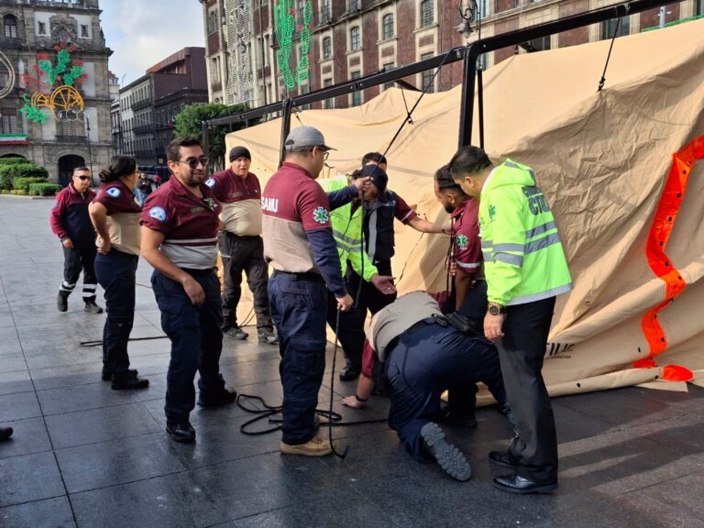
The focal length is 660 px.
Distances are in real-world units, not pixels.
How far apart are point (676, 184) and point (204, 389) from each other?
3.87m

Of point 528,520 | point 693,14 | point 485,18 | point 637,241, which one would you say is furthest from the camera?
point 485,18

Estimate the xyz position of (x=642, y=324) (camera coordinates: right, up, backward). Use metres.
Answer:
(2.27, -0.47, -5.21)

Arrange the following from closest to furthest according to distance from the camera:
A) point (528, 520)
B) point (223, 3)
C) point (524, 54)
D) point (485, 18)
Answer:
1. point (528, 520)
2. point (524, 54)
3. point (485, 18)
4. point (223, 3)

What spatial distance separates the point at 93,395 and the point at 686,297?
4.70 metres

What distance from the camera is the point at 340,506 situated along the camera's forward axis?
3.38m

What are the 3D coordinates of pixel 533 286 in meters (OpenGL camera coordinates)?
(0.92, -0.11, -3.38)

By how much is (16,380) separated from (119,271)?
4.19 feet

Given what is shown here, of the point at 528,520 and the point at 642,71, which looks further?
the point at 642,71

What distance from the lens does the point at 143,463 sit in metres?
3.89

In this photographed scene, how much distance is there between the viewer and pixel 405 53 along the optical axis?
109 feet

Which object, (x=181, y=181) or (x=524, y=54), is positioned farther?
(x=524, y=54)

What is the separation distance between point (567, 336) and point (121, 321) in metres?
3.50

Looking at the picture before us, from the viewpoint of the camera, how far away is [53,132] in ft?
216

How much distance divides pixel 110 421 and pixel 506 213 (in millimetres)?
3058

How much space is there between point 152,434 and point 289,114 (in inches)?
152

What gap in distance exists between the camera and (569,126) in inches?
194

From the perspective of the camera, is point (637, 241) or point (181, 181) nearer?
point (181, 181)

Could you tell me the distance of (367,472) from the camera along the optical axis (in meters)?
3.77

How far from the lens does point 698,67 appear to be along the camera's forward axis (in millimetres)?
5012

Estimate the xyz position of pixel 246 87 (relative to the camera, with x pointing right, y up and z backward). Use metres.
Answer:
(-8.25, 13.75, -51.81)

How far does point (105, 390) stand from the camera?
17.2 ft

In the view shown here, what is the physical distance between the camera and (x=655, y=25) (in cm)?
2075
